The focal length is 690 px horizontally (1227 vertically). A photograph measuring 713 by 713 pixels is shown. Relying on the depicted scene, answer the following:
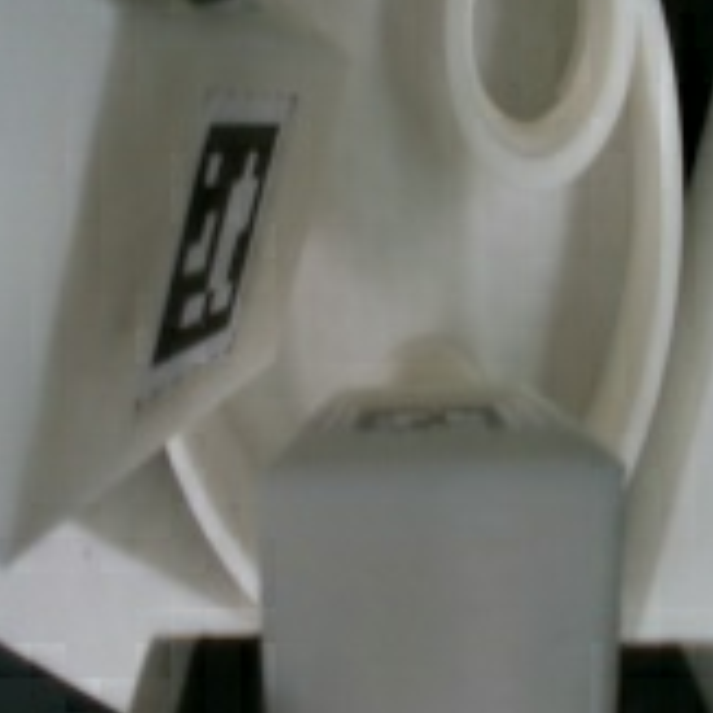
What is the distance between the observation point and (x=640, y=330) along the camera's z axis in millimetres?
138

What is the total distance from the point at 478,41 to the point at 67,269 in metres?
0.095

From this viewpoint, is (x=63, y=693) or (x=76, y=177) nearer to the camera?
(x=76, y=177)

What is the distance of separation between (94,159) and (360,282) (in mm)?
87

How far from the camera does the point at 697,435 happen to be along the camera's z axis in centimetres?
12.8

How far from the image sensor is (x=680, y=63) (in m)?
0.144

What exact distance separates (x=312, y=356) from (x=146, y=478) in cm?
4.1

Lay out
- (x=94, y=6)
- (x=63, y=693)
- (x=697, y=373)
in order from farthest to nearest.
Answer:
(x=63, y=693), (x=697, y=373), (x=94, y=6)

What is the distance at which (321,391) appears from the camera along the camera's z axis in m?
0.157

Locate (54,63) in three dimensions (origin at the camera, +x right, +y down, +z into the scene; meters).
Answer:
(-0.029, -0.016, 0.068)

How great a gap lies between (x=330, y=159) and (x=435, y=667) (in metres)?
0.087

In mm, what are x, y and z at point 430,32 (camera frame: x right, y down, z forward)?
(16, -38, 142)

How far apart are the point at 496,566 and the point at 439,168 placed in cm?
8.3

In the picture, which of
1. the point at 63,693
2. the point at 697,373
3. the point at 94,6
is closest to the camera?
the point at 94,6

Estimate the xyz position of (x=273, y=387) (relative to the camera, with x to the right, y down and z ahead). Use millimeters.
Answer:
(-19, 4, 156)

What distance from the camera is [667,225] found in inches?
5.17

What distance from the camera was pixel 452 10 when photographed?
0.128 m

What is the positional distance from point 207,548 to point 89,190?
9.1cm

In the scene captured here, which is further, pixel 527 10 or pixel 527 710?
pixel 527 10

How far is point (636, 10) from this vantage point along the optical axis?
0.121m

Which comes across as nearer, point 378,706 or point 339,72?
point 378,706

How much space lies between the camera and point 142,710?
3.06 inches

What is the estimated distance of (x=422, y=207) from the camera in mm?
148
